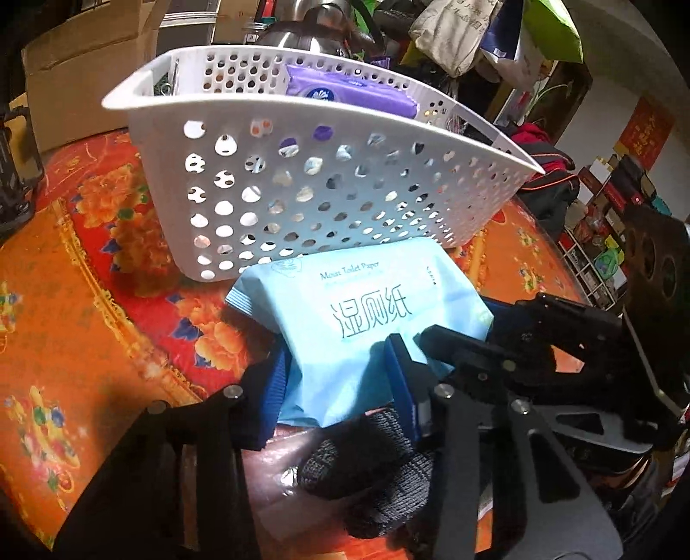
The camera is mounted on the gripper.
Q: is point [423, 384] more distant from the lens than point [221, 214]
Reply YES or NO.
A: NO
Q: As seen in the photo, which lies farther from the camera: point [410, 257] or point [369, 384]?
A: Point [410, 257]
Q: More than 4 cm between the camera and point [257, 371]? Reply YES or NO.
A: YES
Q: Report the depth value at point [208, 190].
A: 9.2 cm
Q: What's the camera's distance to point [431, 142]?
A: 10.5 cm
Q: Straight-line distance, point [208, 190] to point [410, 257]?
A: 12.0 cm
